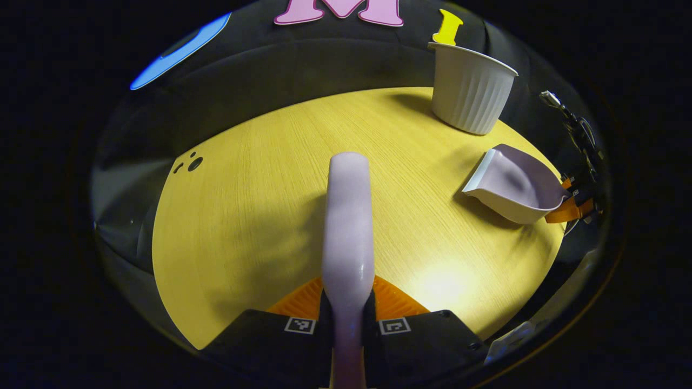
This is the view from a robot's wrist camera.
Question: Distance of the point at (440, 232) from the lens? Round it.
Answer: 20cm.

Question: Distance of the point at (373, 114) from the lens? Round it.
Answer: 38cm.

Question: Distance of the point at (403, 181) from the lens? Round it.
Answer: 25cm.

